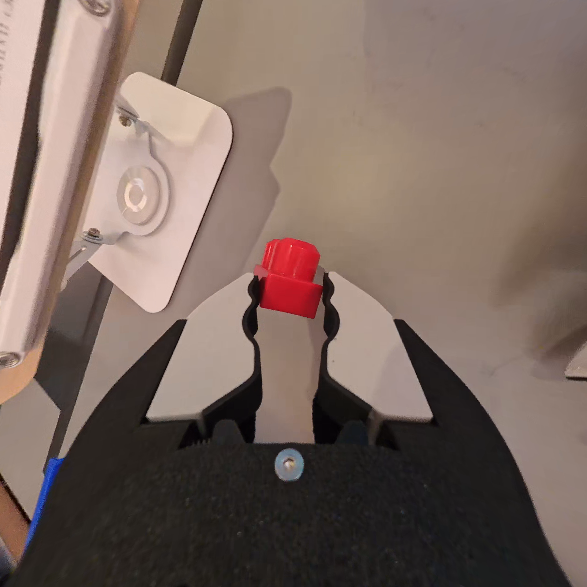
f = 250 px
Is the point at [176, 280] nearer to the camera than the point at [286, 404], or the other way round? Format: JSON
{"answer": "point at [286, 404]"}
Is the point at [511, 41] nearer to the camera than the point at [213, 418], or the other way round? Format: JSON
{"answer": "point at [213, 418]"}
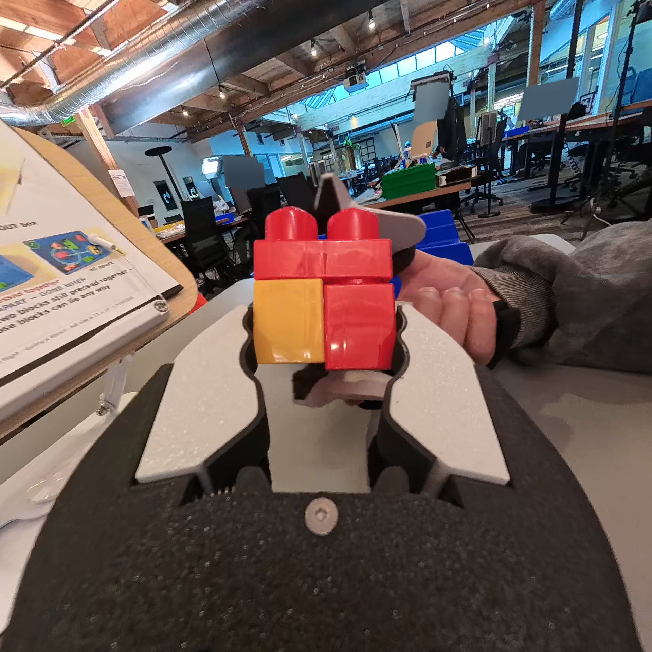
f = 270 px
Is the point at [321, 14] nearer to the camera than the point at [440, 183], or the other way round? Format: JSON
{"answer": "point at [440, 183]"}
Is the point at [343, 468] nearer to the camera than the point at [599, 144], or the other way round? Format: JSON
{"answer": "point at [343, 468]"}
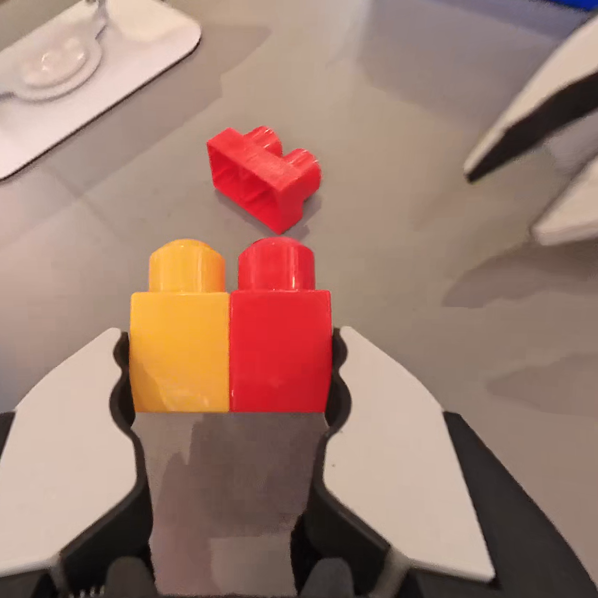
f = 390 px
Is the point at [149, 231] nearer to the camera than the point at [481, 538], or the other way round? Format: JSON
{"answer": "point at [481, 538]"}
Is the point at [417, 395] nearer to the camera than the point at [56, 356], or the other way round? Format: JSON
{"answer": "point at [417, 395]"}
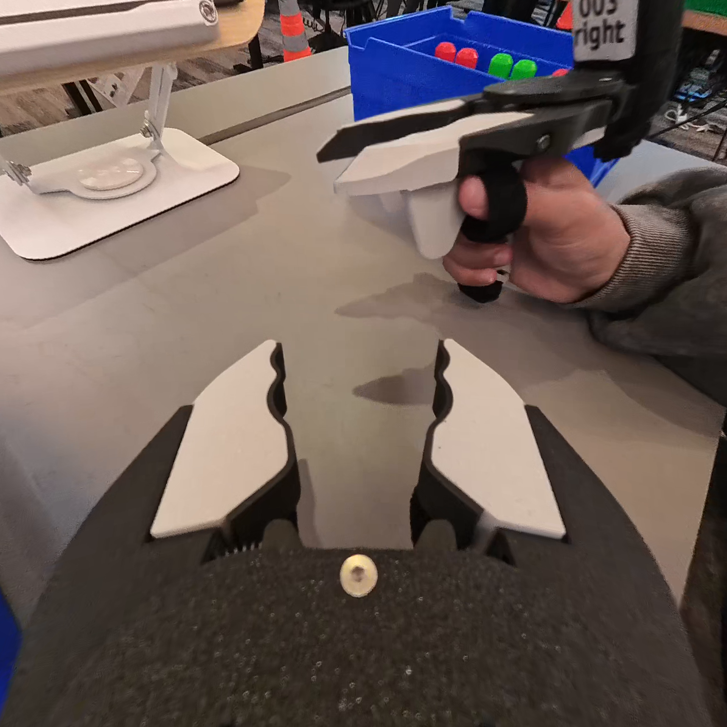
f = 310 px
Is the point at [54, 114] nearer to the camera than the point at [608, 339], or the other way round? Format: JSON
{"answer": "point at [608, 339]"}
Is the point at [290, 17] nearer to the camera than the point at [230, 66], or the other way round? Format: JSON
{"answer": "point at [290, 17]"}
